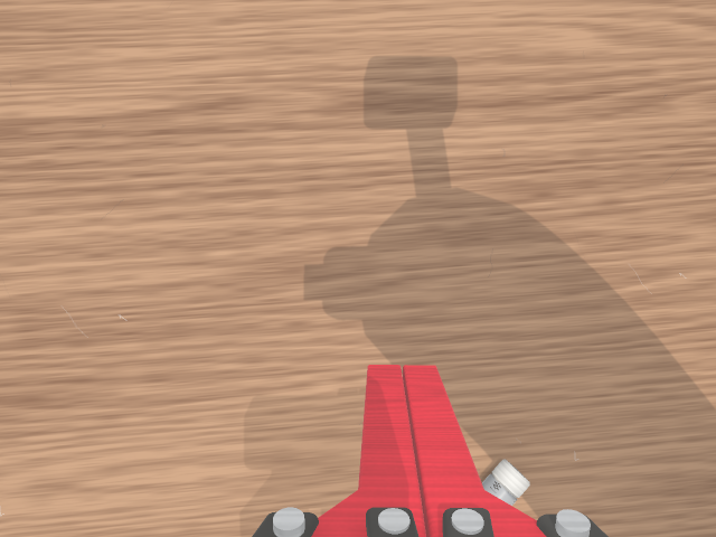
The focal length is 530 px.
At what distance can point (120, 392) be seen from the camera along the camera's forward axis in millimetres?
234

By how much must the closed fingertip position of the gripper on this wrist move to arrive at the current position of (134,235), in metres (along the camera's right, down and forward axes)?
(-0.109, -0.047, 0.102)

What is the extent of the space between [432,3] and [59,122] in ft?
0.570

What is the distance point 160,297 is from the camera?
23.5 cm

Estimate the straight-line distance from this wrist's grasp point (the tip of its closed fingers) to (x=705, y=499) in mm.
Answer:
206

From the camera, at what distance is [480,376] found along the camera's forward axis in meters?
0.244

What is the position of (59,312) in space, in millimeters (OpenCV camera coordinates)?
(-130, 19, 233)

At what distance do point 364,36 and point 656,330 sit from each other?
191 millimetres

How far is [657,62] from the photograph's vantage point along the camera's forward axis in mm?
249

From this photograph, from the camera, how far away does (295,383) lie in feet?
0.783

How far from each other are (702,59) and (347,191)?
17.8 centimetres

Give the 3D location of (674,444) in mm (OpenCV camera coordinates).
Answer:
(148, 82, 249)

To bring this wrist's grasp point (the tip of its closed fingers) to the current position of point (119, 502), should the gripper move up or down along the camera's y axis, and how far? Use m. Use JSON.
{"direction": "down", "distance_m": 0.070}

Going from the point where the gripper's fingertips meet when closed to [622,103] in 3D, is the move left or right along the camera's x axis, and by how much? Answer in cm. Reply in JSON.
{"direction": "right", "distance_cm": 11.2}

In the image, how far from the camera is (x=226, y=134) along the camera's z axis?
0.237 metres

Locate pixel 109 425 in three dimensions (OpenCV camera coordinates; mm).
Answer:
(-109, 69, 234)

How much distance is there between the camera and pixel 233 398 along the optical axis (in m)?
0.237

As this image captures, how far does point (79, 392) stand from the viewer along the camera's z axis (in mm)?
233

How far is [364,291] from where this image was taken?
240 mm

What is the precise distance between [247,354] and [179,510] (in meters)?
0.075

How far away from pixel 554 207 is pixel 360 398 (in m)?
0.125

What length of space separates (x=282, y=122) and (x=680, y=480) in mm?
247
